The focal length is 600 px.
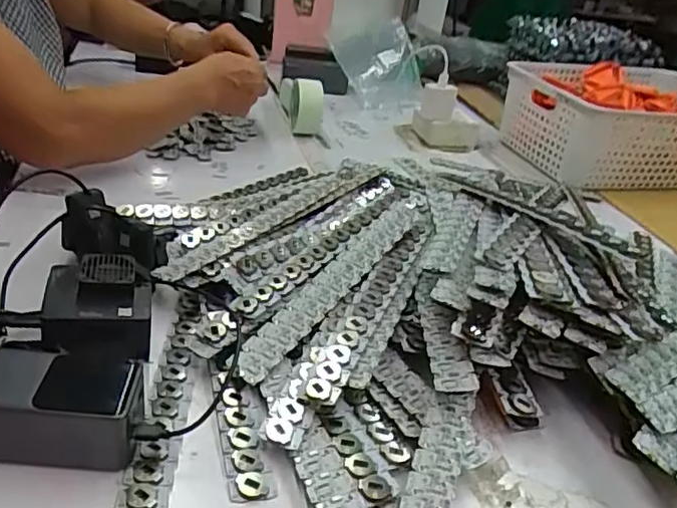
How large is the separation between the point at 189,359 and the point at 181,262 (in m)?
0.109

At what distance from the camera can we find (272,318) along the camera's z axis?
1.552 feet

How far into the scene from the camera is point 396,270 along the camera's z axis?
1.733ft

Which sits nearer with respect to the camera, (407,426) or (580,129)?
(407,426)

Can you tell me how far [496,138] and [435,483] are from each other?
786 mm

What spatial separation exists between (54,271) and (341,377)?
0.241 metres

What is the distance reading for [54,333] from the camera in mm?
415

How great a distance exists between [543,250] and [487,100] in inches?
35.17

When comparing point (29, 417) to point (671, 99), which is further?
point (671, 99)

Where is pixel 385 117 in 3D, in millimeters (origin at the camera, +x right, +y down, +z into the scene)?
(82, -241, 1078)

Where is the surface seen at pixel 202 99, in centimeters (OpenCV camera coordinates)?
(-17.3, -19.4, 75.1)

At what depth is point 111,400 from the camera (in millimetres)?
346

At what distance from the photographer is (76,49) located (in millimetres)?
1366

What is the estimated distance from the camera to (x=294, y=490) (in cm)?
37.0

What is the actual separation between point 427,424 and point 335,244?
7.51 inches

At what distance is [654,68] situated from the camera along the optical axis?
1.128m

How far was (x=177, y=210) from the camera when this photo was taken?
60.2cm

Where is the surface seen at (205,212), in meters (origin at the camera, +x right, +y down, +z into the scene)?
(-0.138, -0.043, 0.610)

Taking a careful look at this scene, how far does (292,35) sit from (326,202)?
845 millimetres

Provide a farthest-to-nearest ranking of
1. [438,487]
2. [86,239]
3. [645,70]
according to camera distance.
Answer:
[645,70]
[86,239]
[438,487]

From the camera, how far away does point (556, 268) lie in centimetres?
50.2

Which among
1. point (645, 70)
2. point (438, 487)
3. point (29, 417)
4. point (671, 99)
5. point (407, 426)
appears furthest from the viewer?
point (645, 70)
